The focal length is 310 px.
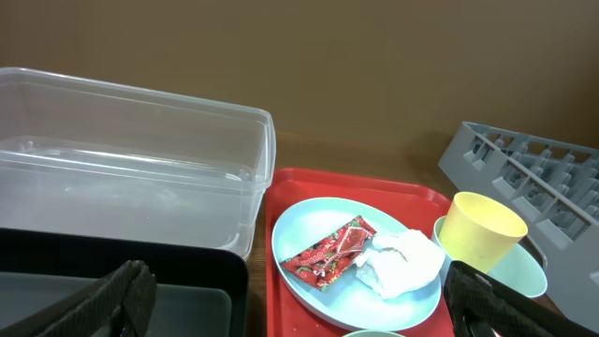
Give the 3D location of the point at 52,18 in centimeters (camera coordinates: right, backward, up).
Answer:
(-39.9, -48.5, 24.4)

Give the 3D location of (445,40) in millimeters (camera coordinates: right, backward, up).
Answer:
(272, -566, 242)

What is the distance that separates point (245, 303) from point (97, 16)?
0.52m

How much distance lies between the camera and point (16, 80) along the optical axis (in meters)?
0.35

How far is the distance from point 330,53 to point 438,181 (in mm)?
317

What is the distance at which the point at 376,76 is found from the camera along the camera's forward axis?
1.933ft

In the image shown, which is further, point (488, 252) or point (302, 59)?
point (302, 59)

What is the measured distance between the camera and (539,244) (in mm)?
394

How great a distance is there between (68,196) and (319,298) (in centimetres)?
28.7

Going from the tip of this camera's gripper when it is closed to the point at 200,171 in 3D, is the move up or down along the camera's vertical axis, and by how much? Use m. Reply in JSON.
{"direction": "up", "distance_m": 0.030}

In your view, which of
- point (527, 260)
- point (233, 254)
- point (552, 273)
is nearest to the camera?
point (233, 254)

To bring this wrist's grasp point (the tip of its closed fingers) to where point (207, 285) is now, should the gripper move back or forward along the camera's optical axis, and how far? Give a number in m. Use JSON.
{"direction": "forward", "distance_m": 0.179}

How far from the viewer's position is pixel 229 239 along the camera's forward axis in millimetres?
325

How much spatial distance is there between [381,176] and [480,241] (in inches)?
9.89

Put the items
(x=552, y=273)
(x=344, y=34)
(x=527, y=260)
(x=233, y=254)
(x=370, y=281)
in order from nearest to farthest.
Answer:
(x=233, y=254) → (x=370, y=281) → (x=527, y=260) → (x=552, y=273) → (x=344, y=34)

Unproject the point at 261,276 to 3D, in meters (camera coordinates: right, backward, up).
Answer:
(-0.039, -0.303, -0.107)

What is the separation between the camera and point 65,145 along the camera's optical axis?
39.7 cm

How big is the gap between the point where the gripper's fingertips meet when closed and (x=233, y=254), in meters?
0.18

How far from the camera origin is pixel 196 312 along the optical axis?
0.833ft

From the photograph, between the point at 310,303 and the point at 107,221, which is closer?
the point at 310,303

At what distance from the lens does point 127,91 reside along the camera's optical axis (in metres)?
0.37

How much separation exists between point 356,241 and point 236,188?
16.0cm

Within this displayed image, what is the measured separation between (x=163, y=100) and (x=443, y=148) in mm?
587

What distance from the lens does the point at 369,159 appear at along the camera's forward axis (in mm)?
597

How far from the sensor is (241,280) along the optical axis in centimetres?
26.5

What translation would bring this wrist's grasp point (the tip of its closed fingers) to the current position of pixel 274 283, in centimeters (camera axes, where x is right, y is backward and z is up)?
(-2.4, -20.0, -7.7)

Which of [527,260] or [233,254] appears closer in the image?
[233,254]
